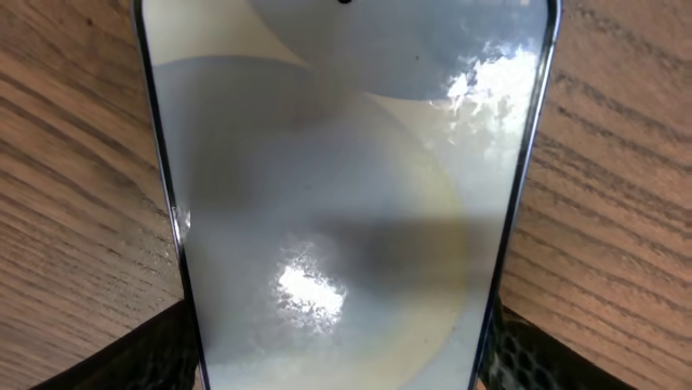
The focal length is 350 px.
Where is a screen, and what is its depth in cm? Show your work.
Location: (346, 195)
Endpoints: (165, 195), (520, 195)
Size in the image = 520 − 165 = 355 px
Physical size ≈ 7.6 cm
Distance from the camera = focal length × physical size / size in the image = 350 × 7.6 / 355 = 7.5 cm
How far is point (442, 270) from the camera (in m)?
0.081
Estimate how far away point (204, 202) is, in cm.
7.4
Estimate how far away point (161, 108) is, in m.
0.068
